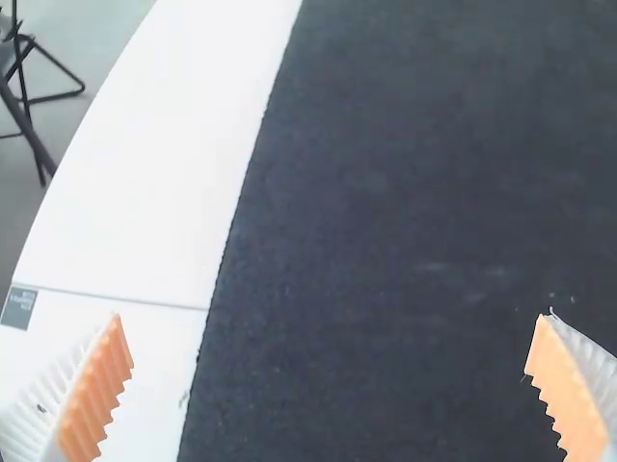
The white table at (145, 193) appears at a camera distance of 54 centimeters.
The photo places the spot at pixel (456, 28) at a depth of 63 centimeters.
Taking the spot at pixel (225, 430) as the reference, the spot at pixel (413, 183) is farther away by 11 centimeters.
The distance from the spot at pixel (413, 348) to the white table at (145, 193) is 33 centimeters.
